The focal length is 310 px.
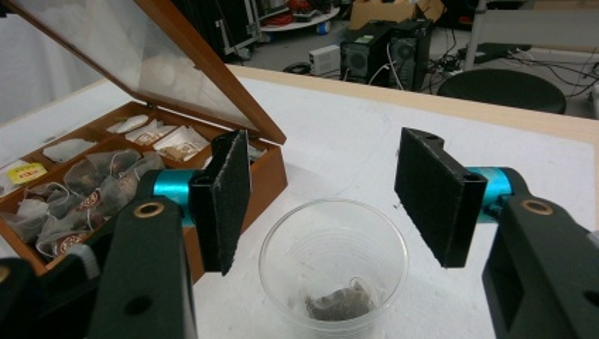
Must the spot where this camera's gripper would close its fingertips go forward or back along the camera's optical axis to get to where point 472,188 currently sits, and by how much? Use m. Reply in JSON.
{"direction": "back", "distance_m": 0.039}

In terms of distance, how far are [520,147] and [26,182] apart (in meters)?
0.505

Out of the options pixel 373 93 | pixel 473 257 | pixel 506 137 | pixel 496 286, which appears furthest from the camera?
pixel 373 93

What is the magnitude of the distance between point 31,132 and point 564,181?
0.724 meters

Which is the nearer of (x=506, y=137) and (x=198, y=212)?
(x=198, y=212)

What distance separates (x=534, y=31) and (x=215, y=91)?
1688 mm

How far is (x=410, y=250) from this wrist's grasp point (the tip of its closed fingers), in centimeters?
16.5

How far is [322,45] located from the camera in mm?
2570

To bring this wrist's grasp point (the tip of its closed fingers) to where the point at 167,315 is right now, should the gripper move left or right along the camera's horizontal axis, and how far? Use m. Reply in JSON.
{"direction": "left", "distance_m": 0.029}

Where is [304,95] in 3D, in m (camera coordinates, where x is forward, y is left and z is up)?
(0.475, -0.008, 0.114)

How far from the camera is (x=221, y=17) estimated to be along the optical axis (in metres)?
2.111

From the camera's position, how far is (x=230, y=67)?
0.643 metres

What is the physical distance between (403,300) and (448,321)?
0.099ft

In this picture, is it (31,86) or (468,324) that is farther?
(31,86)

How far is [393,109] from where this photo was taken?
0.409 meters

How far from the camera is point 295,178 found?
1.085ft

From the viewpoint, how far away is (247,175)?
108 millimetres

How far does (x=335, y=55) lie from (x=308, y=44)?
69.1 cm

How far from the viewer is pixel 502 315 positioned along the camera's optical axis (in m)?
0.069

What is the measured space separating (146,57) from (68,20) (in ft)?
0.271

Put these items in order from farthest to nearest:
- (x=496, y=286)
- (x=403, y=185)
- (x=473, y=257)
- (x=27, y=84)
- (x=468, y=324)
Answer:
(x=27, y=84) → (x=473, y=257) → (x=468, y=324) → (x=403, y=185) → (x=496, y=286)

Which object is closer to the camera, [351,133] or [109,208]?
[109,208]

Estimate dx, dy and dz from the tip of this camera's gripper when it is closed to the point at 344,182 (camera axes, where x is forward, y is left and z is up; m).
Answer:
(0.203, -0.037, -0.008)

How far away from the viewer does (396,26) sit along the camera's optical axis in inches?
64.45

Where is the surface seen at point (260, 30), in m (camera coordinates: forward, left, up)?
(2.701, 0.341, 1.223)

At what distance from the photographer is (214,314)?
227mm

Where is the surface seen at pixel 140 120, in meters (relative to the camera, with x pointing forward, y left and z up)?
(0.362, 0.188, 0.057)
